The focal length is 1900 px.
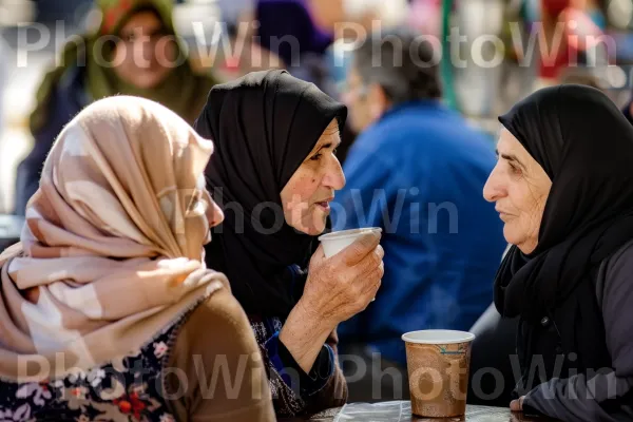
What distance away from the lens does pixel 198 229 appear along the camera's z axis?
385 centimetres

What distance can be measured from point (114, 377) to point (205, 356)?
172mm

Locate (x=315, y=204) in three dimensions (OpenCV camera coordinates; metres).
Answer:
(0.00, -0.02, 5.14)

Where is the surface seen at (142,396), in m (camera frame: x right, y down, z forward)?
(-0.32, 0.34, 3.46)

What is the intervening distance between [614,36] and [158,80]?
3096 millimetres

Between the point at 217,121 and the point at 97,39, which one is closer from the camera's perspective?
the point at 217,121

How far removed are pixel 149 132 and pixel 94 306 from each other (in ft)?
1.21

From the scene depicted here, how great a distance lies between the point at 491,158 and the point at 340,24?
4.00 m

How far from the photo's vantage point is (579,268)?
177 inches

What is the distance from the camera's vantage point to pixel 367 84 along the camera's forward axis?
870cm

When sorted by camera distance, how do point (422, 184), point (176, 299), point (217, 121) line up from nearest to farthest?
point (176, 299), point (217, 121), point (422, 184)

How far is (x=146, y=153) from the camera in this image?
11.8 ft

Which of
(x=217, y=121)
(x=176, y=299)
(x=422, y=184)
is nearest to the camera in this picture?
(x=176, y=299)

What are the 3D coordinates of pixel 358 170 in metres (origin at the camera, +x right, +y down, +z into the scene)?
(0.16, -0.16, 7.50)

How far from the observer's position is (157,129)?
3629mm

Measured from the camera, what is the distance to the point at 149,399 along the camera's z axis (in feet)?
11.4

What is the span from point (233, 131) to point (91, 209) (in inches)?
62.6

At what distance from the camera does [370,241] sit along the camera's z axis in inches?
185

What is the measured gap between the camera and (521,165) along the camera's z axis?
4.82m

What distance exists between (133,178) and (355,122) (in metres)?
6.15

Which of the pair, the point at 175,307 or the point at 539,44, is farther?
the point at 539,44

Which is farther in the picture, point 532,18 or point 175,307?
point 532,18

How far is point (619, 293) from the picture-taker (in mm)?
4238
